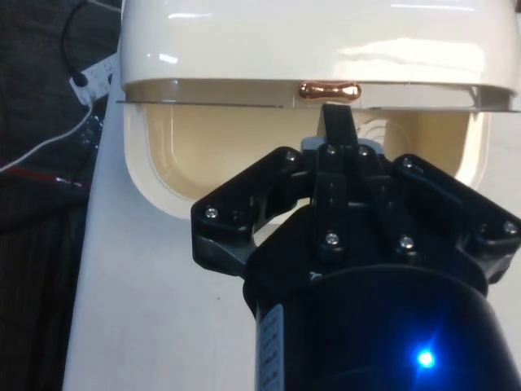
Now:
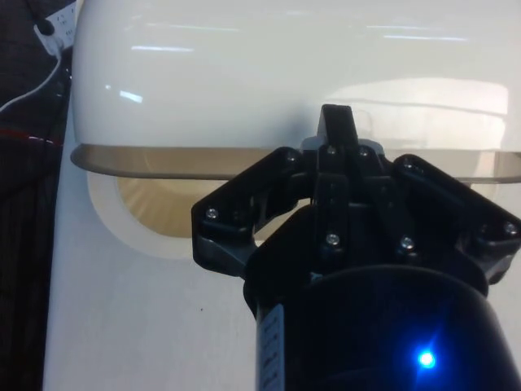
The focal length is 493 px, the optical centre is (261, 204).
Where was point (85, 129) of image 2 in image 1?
[132, 70]
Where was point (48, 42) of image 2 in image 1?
[81, 93]
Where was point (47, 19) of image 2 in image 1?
[82, 72]
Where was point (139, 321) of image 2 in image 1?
[159, 309]
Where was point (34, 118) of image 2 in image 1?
[64, 162]
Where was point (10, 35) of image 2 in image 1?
[47, 87]
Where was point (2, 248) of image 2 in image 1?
[24, 284]
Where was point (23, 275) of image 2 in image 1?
[42, 311]
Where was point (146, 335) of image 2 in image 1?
[165, 323]
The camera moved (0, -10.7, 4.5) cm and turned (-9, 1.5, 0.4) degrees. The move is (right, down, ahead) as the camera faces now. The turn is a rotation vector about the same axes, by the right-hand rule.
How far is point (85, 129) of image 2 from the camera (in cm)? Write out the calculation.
In image 1: (132, 70)
Lens distortion: small
Corrected for the turn = (132, 70) rotated by (9, -1.5, -0.4) degrees = (109, -18)
Parallax in y = -18 − 129 = -147 px
Pixels from centre = -18 − 204 = -222 px
Depth = (focal length × move down − pixels from centre × move ahead) / parallax = (493 × (-10.7) − (-222) × 4.5) / (-147) = (-5275.1 − (-999)) / (-147) = -4276.1 / (-147) = 29.1 cm
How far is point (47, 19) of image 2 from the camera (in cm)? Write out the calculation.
In image 1: (82, 72)
Lens distortion: small
Corrected for the turn = (82, 72) rotated by (9, -1.5, -0.4) degrees = (55, -16)
Parallax in y = -16 − 19 = -35 px
Pixels from centre = -16 − 204 = -220 px
Depth = (focal length × move down − pixels from centre × move ahead) / parallax = (493 × (-10.7) − (-220) × 4.5) / (-35) = (-5275.1 − (-990)) / (-35) = -4285.1 / (-35) = 122.4 cm
